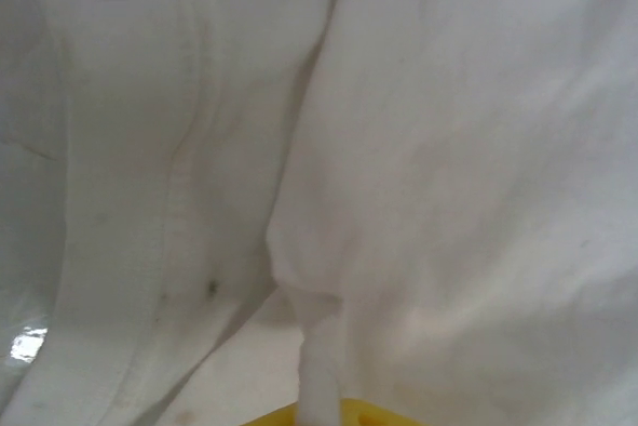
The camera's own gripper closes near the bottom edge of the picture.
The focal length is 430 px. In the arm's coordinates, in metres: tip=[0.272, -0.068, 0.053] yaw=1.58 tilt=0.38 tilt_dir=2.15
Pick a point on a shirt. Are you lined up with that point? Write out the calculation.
Shirt: pixel (475, 195)
Going straight down, the gripper lands at: (291, 351)
Error right in the picture: about 0.057 m
Error up in the picture: about 0.044 m
Picture right, in the arm's axes = (cos(yaw), sin(yaw)) = (cos(1.58), sin(1.58)) = (-0.009, 1.000)
Picture up, in the arm's axes = (-sin(yaw), cos(yaw)) = (-1.000, -0.009)
Move = error right * picture right + error up * picture up = 0.057 * (-0.009, 1.000) + 0.044 * (-1.000, -0.009) = (-0.045, 0.057) m
Goal = tip + move = (0.272, -0.068) + (-0.045, 0.057) = (0.227, -0.011) m
Distance to move = sqrt((-0.045)^2 + 0.057^2) = 0.073 m
Lined up (within 0.02 m)? 0.073 >= 0.02, so no
